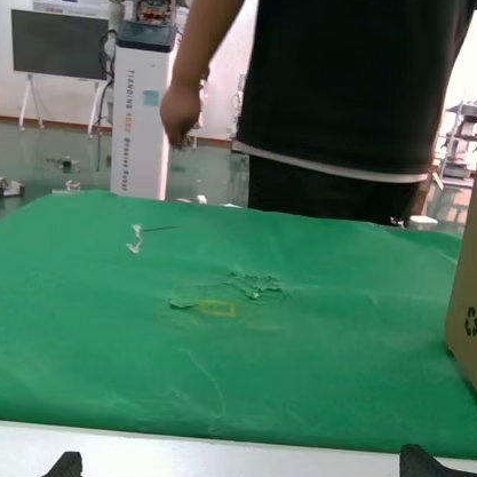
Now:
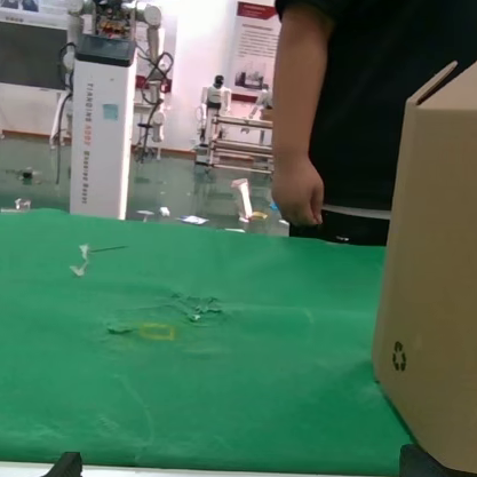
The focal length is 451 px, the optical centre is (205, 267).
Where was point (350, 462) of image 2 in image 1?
[431, 442]
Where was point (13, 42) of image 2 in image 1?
[53, 33]
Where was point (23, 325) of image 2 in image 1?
[86, 299]
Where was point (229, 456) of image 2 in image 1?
[304, 431]
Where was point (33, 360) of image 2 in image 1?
[100, 332]
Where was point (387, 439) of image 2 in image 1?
[467, 421]
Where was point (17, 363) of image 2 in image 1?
[84, 334]
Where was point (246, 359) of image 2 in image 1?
[311, 337]
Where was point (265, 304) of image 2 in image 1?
[324, 285]
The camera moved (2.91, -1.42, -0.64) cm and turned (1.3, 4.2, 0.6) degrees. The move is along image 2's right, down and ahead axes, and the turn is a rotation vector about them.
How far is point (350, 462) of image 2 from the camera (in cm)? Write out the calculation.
In image 1: (431, 442)
Lens distortion: small
Corrected for the turn = (431, 442) rotated by (-1.3, -4.2, -0.6) degrees = (395, 446)
Shift in x = 395 - 350 = 45 px
Pixels from centre = 395 - 205 = 190 px
Depth = (focal length * move right - pixels from centre * move ahead) / shift = (451 * 2.91 - 190 * (-0.64)) / 45 = (1312.41 - (-121.6)) / 45 = 1434.01 / 45 = 31.9 cm
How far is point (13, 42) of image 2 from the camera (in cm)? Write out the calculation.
In image 1: (53, 33)
Lens distortion: small
Corrected for the turn = (53, 33) rotated by (-1.3, -4.2, -0.6) degrees = (15, 41)
Shift in x = 15 - 13 = 2 px, too small to triangulate
Depth: about 544.5 cm
